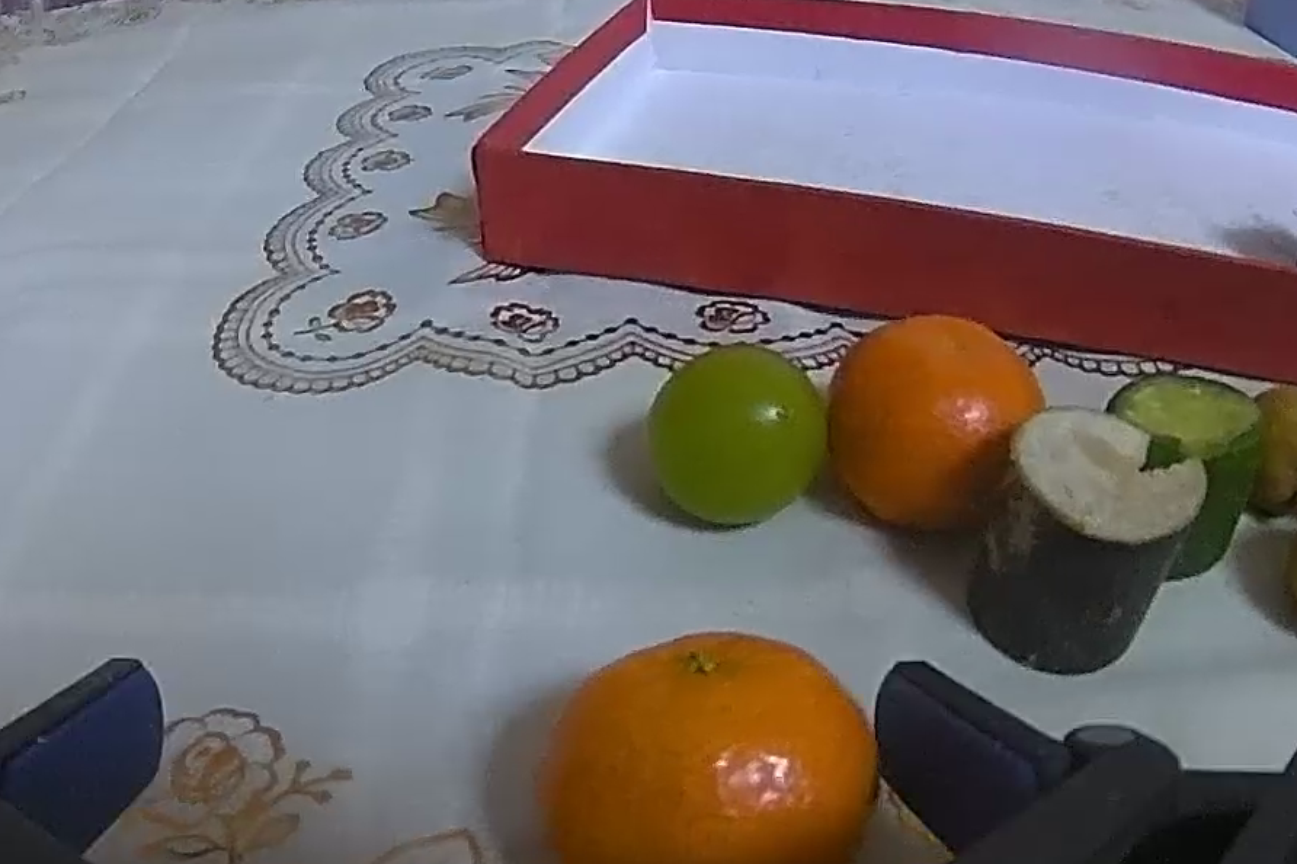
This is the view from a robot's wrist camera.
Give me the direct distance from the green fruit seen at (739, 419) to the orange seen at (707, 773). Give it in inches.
About 3.3 inches.
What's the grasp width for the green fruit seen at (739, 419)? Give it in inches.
About 1.3 inches.
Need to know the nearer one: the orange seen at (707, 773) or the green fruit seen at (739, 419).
The orange.
